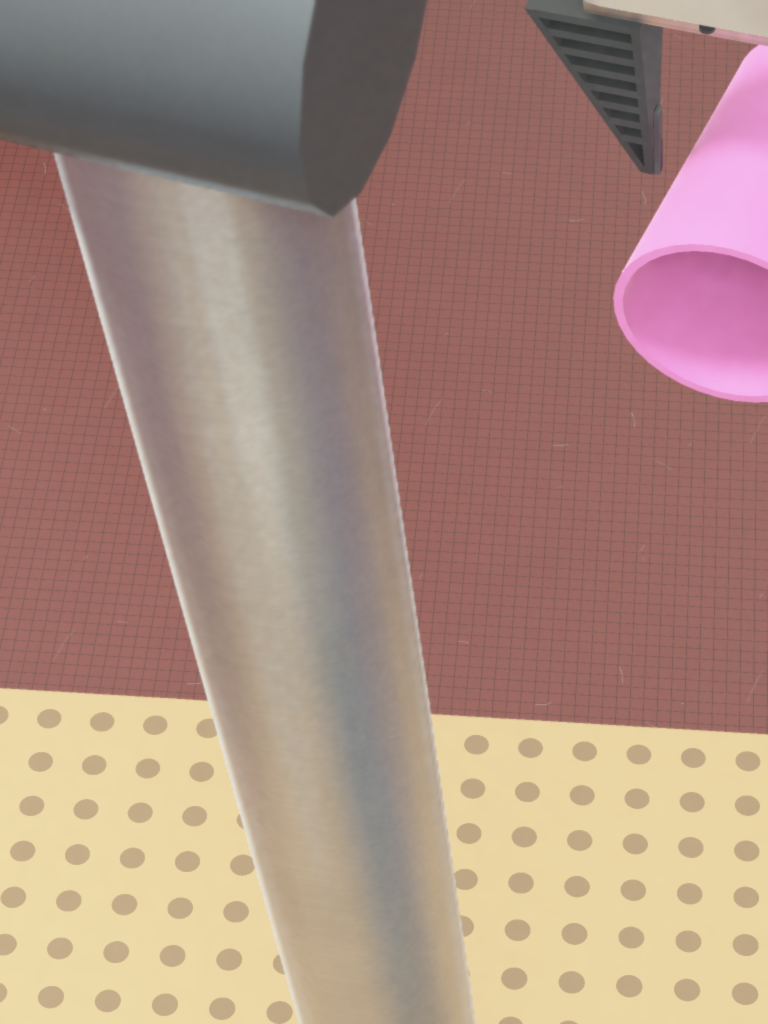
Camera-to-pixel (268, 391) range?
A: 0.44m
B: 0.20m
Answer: A: 0.44m
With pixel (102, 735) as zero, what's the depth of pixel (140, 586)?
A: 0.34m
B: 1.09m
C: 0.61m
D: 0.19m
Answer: B: 1.09m
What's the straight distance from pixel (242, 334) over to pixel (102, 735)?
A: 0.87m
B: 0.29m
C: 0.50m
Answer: A: 0.87m
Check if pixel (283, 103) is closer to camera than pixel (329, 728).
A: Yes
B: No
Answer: A: Yes
